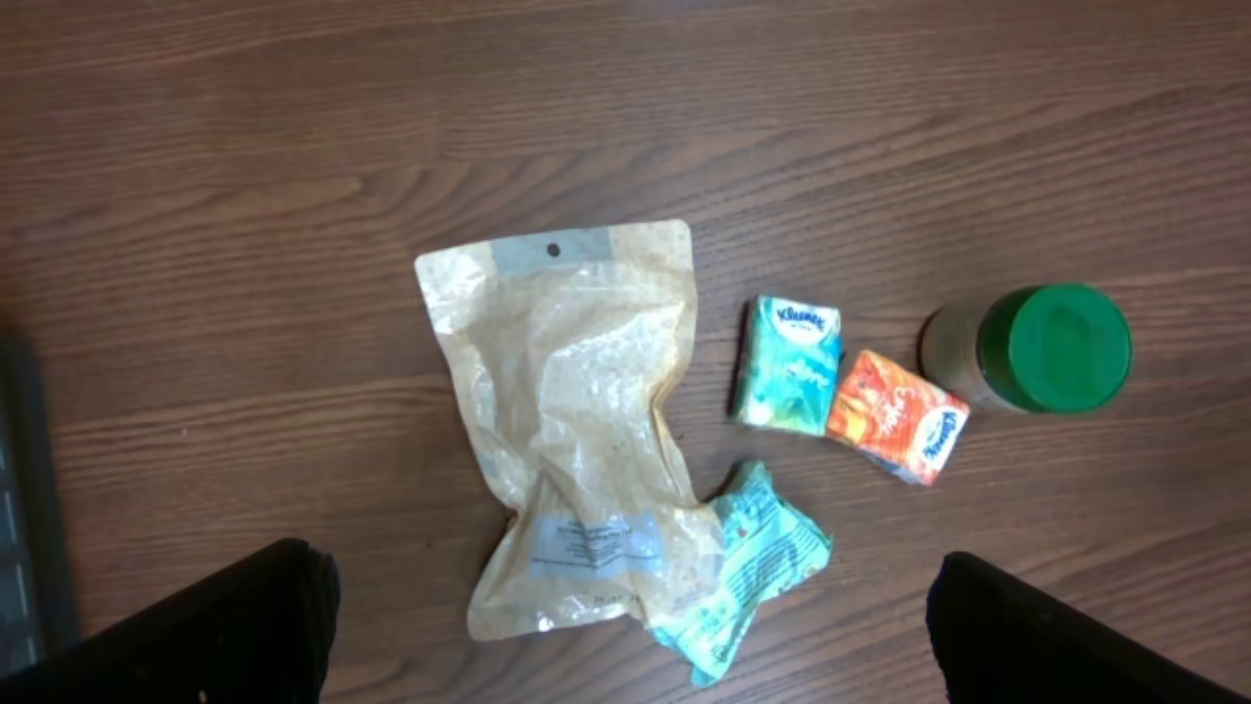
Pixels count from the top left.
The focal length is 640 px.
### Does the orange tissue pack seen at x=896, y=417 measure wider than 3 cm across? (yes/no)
Yes

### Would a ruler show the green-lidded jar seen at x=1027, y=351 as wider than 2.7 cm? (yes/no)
Yes

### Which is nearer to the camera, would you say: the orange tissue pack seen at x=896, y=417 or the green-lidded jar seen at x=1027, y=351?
The green-lidded jar

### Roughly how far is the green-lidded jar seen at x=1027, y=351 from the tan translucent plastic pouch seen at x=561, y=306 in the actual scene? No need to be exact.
24 cm

